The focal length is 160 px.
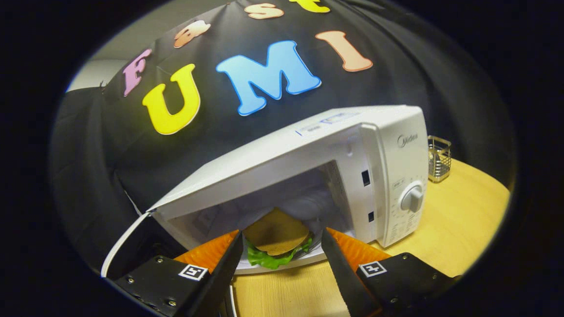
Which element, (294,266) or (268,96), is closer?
(294,266)

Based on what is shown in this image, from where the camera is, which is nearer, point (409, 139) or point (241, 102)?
point (409, 139)

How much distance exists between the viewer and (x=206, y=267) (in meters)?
0.071

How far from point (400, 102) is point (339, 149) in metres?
0.671

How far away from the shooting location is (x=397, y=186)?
0.139 meters

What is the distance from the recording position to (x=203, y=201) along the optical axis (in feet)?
0.509

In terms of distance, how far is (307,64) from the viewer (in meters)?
0.510

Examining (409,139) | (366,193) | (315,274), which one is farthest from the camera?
(315,274)

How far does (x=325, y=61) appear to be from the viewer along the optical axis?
503 millimetres

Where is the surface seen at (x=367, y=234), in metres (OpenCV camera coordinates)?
(0.133, 0.131, 0.193)

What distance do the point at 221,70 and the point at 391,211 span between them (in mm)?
696

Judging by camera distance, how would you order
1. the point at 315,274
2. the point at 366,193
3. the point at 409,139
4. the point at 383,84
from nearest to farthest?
the point at 409,139, the point at 366,193, the point at 315,274, the point at 383,84

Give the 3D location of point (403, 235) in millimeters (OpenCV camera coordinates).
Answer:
(198, 138, 172)

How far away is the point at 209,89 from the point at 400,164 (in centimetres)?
64.2

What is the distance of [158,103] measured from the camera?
50.9 cm

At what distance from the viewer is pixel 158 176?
56.9cm

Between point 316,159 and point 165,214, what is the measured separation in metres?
0.203

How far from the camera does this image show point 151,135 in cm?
53.2

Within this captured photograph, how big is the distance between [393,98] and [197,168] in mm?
900

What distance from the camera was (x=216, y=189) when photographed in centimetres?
15.1

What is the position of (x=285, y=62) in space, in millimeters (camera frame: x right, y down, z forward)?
(14, -427, 507)

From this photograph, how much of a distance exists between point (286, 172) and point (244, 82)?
1.734 feet
